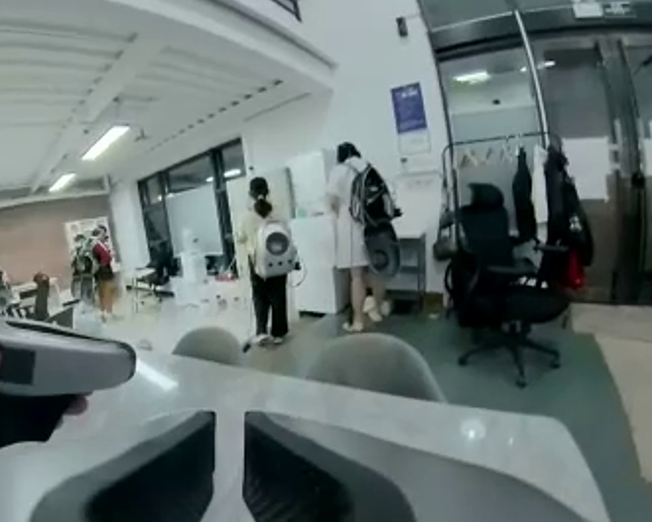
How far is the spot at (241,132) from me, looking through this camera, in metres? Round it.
Estimated at 3.78 m.
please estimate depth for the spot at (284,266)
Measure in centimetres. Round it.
I'd say 248 cm.
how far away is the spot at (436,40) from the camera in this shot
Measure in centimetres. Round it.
That's 279 cm.
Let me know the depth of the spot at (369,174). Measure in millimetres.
I'd estimate 2464 mm.
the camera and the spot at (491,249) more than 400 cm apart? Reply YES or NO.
NO.
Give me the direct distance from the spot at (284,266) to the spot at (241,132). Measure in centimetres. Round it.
I get 236 cm.
